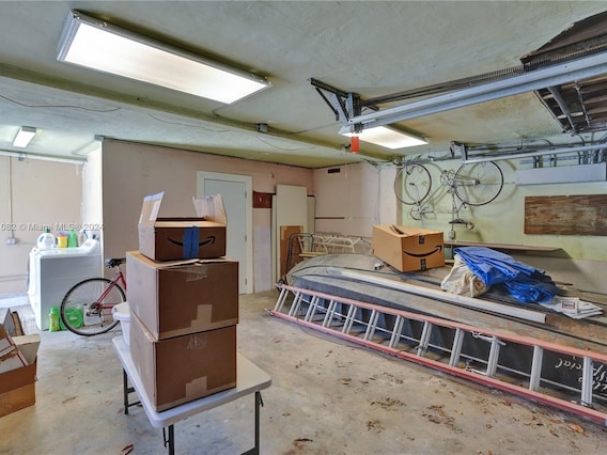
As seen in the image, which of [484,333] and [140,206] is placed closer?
[484,333]

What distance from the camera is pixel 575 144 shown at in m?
3.60

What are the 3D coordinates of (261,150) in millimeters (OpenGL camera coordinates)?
(-622, 1149, -4836)

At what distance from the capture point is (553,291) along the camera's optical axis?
3069 millimetres

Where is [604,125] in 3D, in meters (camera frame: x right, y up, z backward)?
(3.05, 1.04, -3.25)

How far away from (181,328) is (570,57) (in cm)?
244

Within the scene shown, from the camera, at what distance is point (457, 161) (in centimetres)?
482

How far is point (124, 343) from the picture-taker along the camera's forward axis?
198 cm

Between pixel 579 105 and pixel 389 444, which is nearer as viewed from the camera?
pixel 389 444

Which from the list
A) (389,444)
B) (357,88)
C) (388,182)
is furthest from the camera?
(388,182)

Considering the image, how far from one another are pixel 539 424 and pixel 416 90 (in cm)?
250

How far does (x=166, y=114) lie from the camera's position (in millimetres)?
3073

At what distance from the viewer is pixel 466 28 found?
1.74 metres

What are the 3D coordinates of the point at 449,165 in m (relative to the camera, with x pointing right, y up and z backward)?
(2.22, 0.95, -4.91)

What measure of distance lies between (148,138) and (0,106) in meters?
1.45

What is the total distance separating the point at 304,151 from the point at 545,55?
10.7 ft

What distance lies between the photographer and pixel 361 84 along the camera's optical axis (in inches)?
98.8

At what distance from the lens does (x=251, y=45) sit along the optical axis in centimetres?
193

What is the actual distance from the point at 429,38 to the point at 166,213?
401 centimetres

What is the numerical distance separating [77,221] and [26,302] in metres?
1.55

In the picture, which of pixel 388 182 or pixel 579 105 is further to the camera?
pixel 388 182

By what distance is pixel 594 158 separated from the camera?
3.69 m

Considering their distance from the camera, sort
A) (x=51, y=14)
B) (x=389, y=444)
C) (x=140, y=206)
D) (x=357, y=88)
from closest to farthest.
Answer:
1. (x=51, y=14)
2. (x=389, y=444)
3. (x=357, y=88)
4. (x=140, y=206)
